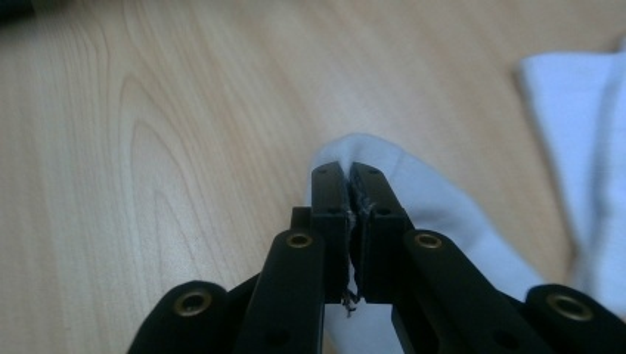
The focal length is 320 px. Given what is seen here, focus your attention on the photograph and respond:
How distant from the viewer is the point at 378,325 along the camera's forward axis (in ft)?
0.344

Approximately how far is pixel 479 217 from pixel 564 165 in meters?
0.061

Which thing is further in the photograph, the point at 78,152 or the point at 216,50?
the point at 216,50

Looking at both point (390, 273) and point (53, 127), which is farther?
point (53, 127)

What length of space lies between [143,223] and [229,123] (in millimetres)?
60

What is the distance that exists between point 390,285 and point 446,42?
0.519 ft

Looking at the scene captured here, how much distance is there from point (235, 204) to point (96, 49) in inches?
4.60

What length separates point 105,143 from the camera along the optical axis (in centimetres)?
15.1

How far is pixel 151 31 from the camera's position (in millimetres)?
176

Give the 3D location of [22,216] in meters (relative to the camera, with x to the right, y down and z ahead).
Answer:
(-0.125, 0.017, 0.137)

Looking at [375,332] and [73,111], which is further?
[73,111]

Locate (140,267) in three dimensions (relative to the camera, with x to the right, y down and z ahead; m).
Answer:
(-0.071, 0.038, 0.132)

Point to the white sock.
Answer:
[414, 192]

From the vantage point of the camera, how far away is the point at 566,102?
0.531 feet

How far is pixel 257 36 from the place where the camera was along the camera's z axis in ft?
0.583

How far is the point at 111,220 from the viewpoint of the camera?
13.8 cm

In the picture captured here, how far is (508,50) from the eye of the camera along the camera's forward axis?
0.182 meters

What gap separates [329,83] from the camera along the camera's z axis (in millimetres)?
169
